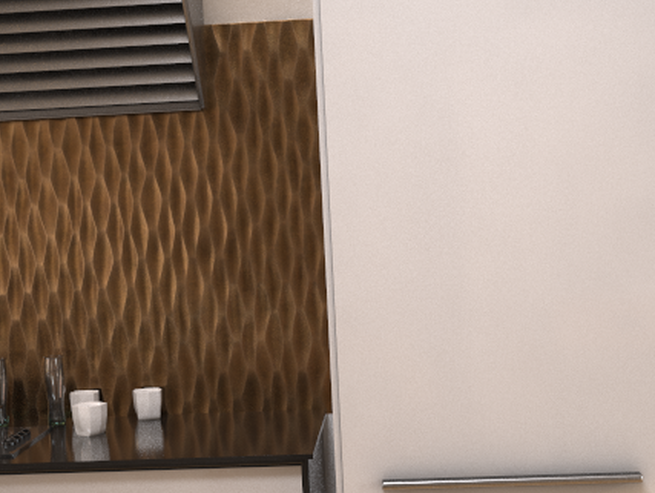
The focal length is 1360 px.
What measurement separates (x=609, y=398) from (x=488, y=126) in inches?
24.9

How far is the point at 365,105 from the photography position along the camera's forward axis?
2.92 metres

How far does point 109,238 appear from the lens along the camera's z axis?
148 inches

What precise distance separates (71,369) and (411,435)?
122 centimetres

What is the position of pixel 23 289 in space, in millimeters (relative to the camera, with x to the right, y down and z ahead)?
(-848, 120, 3773)

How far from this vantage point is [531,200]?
2.91 metres

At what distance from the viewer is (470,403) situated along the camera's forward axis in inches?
116

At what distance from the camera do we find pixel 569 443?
2.93 meters

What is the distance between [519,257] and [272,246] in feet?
3.24

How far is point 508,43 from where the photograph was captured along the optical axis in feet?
9.51

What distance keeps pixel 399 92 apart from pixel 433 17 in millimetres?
175

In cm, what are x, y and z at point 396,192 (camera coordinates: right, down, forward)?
(15, -12, 293)

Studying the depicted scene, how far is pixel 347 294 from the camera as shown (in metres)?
2.94

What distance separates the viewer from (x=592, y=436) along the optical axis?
115 inches

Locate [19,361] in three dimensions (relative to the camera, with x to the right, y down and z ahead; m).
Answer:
(-0.86, 0.32, 3.78)

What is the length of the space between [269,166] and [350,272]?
857 mm

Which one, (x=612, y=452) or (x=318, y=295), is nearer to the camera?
(x=612, y=452)

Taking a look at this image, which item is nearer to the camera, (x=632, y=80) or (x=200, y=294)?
(x=632, y=80)

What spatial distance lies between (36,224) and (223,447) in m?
0.94

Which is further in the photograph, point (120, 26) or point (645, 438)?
point (120, 26)

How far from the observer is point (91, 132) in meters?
3.74
